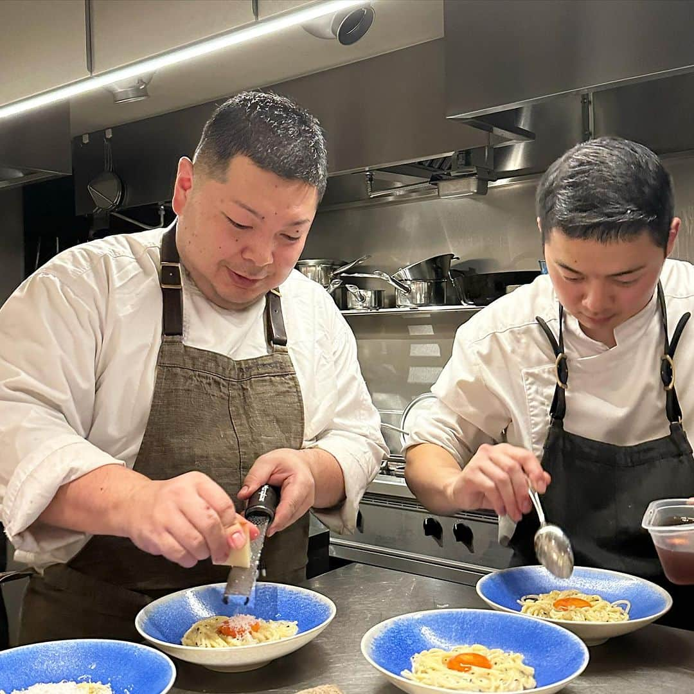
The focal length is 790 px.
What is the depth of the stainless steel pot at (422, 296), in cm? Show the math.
Endpoints: (395, 294), (448, 293)
True size ≈ 26.1 cm
Size in pixels = √((448 − 395)² + (294 − 293)²) = 53 px
Distance = focal length × true size ÷ size in pixels = 790 × 26.1 ÷ 53 = 389.0 cm
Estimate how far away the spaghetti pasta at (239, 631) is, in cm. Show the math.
Endpoints: (183, 635), (298, 626)
True size ≈ 19.4 cm
Size in pixels = √((298 − 183)² + (635 − 626)²) = 115 px
Distance = focal length × true size ÷ size in pixels = 790 × 19.4 ÷ 115 = 133.3 cm
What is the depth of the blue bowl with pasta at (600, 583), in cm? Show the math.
Endpoints: (476, 583), (666, 614)
True size ≈ 36.1 cm
Size in pixels = √((666 − 476)² + (614 − 583)²) = 193 px
Distance = focal length × true size ÷ size in pixels = 790 × 36.1 ÷ 193 = 147.8 cm
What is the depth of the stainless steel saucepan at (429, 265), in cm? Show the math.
Endpoints: (392, 275), (451, 265)
True size ≈ 29.4 cm
Size in pixels = √((451 − 392)² + (275 − 265)²) = 60 px
Distance = focal length × true size ÷ size in pixels = 790 × 29.4 ÷ 60 = 387.1 cm
